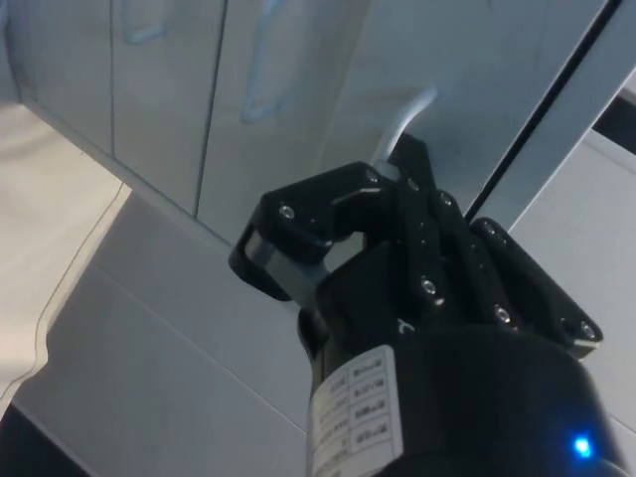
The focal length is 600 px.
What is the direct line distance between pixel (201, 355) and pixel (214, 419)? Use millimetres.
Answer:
~143 mm
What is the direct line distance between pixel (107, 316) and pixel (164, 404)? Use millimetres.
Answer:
~241 mm
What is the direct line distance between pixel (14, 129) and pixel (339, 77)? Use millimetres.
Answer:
~312 mm
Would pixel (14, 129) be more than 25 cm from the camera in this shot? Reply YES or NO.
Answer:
YES
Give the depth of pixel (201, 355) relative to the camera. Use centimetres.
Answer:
~132.9 cm
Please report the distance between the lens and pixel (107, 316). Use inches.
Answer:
~54.9 in
